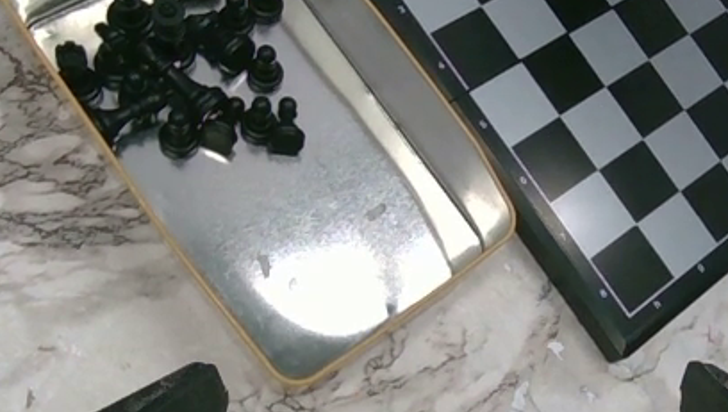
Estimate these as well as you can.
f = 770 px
Judging from the image, how far is point x=589, y=336 from point x=686, y=307, in inches?
1.9 inches
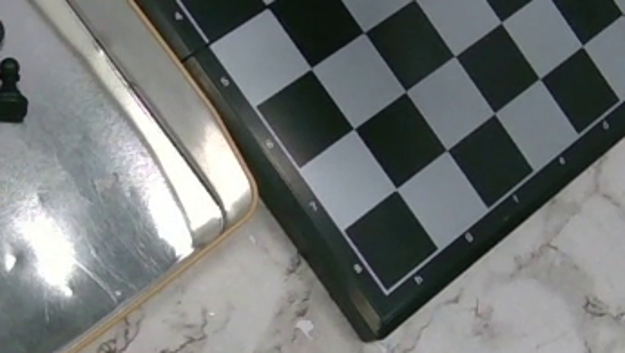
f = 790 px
Judging from the image, how far is point x=426, y=236 from point x=410, y=15, in inches?
4.0 inches
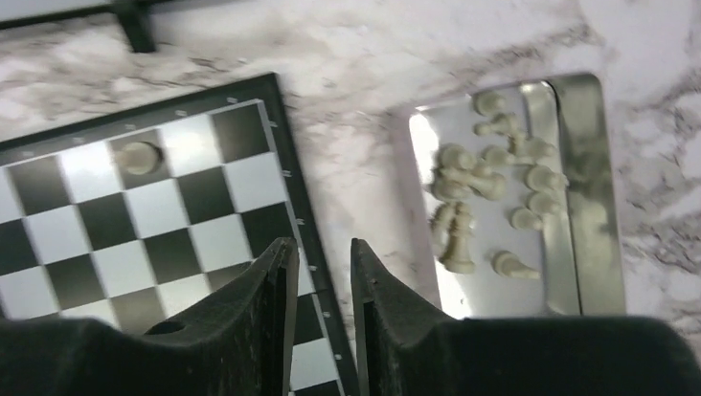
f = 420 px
Judging from the image, how far is point x=234, y=20 from point x=137, y=55, in inches?
2.5 inches
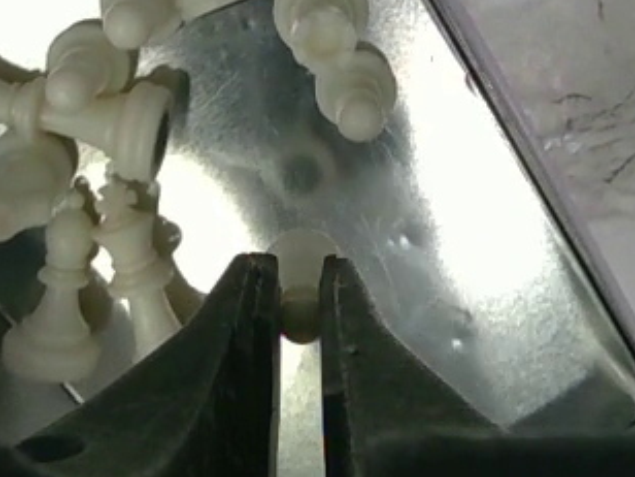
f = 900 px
Judging from the image, how far is point x=382, y=73 from point x=415, y=469, in inches?
5.7 inches
